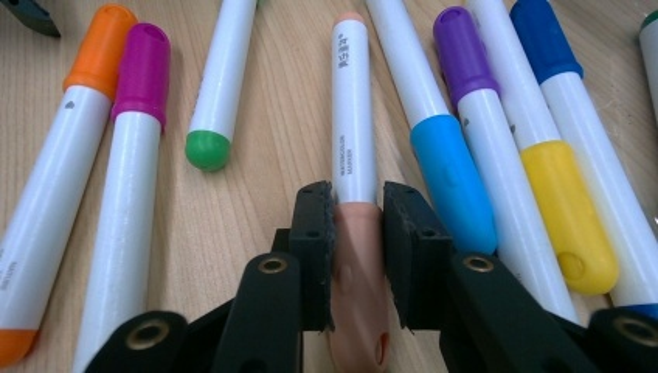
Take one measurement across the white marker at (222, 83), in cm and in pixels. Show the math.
True size ≈ 1.4 cm
Opposite edges: (201, 79), (241, 87)
Size in the image = √((241 − 201)² + (87 − 79)²) = 41 px
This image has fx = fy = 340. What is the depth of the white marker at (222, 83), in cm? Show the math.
Depth = focal length × true size / size in the image = 340 × 1.4 / 41 = 11.6 cm
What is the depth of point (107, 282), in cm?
9.2
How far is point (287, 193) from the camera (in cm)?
11.9
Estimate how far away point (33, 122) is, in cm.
13.2
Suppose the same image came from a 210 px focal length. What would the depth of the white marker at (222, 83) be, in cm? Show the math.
Depth = focal length × true size / size in the image = 210 × 1.4 / 41 = 7.2 cm
